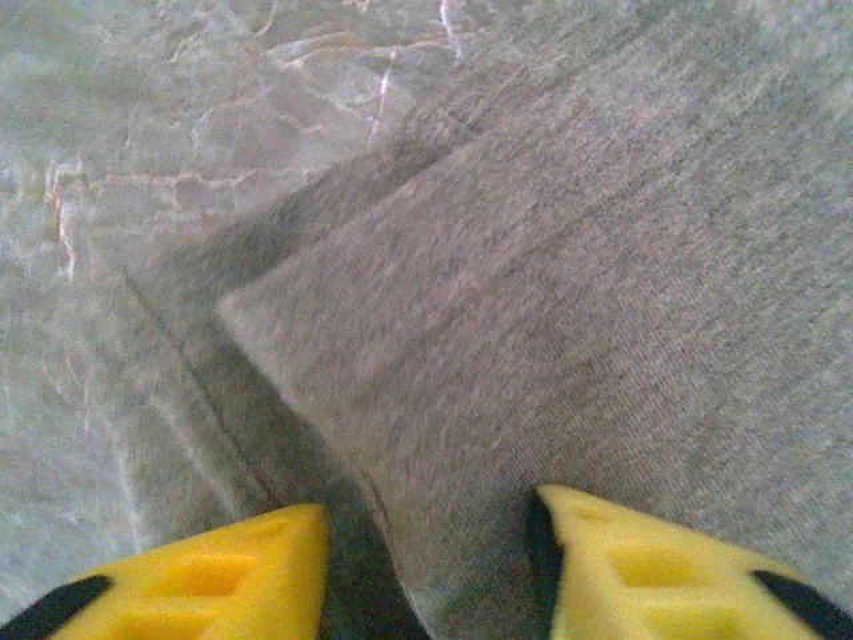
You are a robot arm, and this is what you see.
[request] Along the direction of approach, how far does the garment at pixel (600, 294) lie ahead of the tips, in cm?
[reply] about 2.4 cm
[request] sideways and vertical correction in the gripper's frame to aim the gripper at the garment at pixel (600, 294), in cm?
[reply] right 3.3 cm and up 3.3 cm
